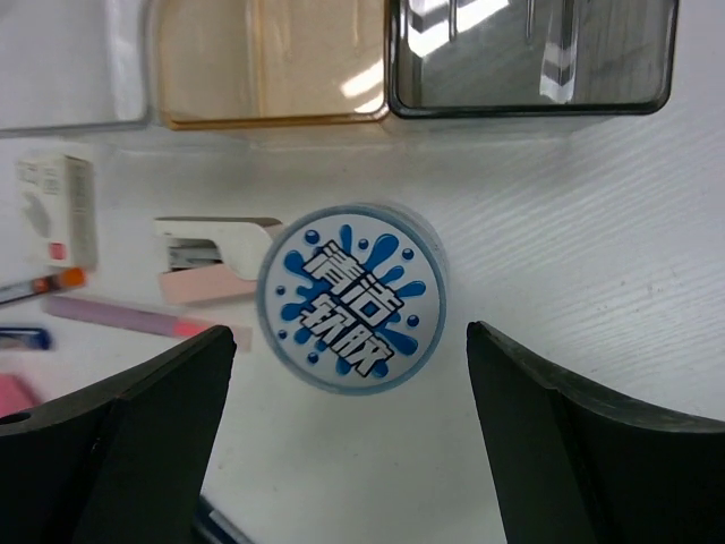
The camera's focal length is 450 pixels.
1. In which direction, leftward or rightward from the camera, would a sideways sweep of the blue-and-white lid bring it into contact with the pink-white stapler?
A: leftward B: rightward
A
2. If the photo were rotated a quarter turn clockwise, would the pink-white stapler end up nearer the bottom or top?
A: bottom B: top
B
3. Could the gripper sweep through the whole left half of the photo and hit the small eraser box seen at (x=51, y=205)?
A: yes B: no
A
